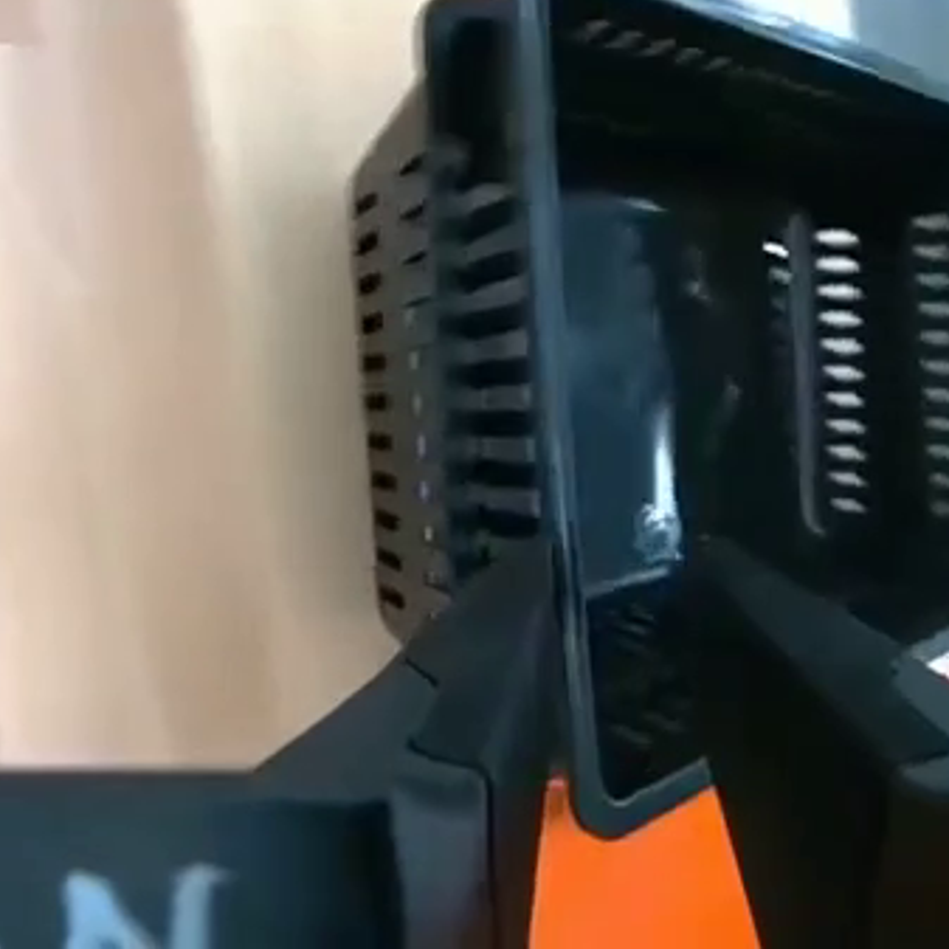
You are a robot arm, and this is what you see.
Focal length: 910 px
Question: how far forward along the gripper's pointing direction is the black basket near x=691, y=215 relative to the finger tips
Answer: around 9.4 inches

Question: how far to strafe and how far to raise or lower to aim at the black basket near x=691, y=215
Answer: right 2.0 inches / up 0.7 inches

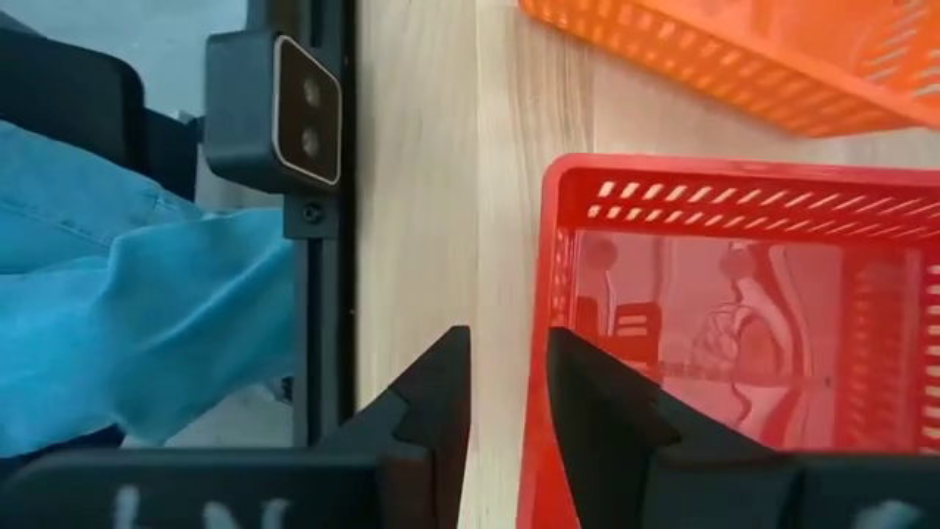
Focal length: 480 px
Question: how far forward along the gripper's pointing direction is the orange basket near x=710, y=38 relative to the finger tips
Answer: around 2.3 inches

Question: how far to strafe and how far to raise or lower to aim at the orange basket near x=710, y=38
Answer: right 2.4 inches / up 2.7 inches

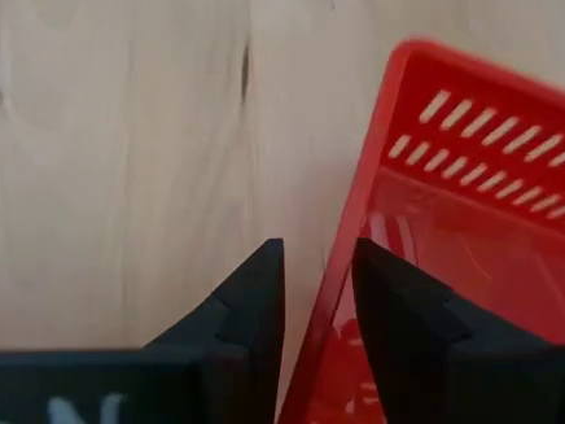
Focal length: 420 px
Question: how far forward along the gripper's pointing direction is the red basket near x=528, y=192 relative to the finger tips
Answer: around 1.7 inches

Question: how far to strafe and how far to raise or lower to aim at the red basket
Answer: right 3.0 inches / up 0.1 inches

